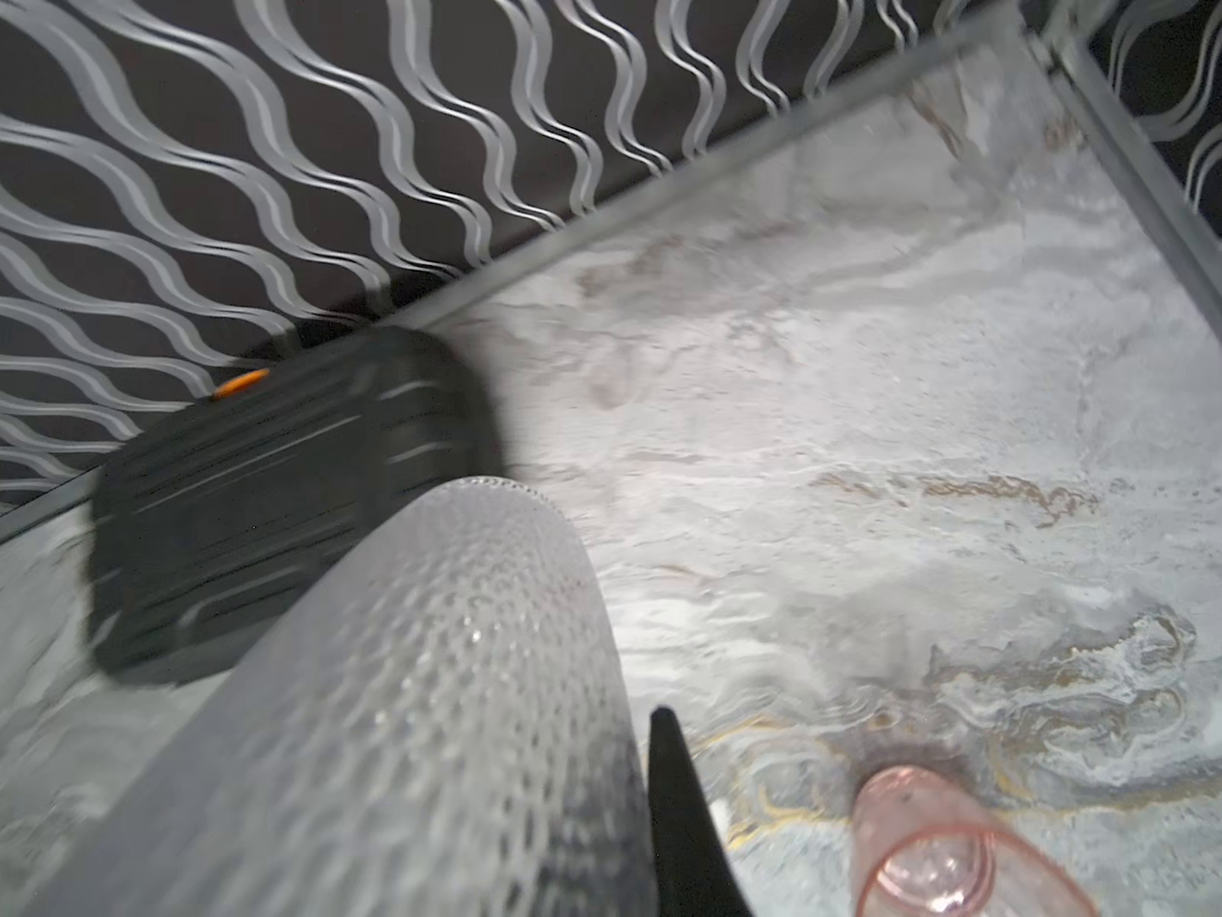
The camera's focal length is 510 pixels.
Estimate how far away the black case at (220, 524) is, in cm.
28.5
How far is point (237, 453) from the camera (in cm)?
28.6
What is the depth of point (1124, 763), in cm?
21.7
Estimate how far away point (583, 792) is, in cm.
6.9
